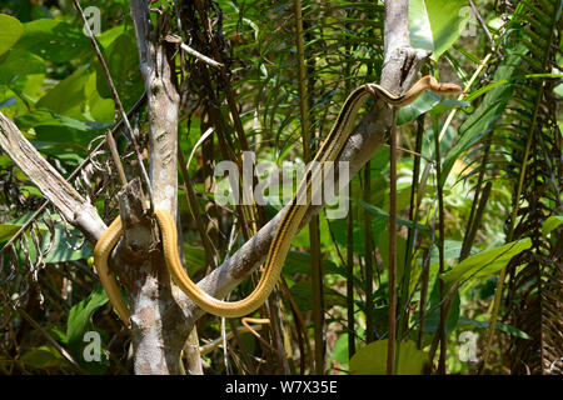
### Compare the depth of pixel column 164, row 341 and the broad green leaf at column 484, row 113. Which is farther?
broad green leaf at column 484, row 113

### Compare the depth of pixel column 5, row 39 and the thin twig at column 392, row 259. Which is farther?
pixel column 5, row 39

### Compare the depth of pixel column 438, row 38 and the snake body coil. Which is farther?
pixel column 438, row 38

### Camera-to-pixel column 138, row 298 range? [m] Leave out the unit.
1.31

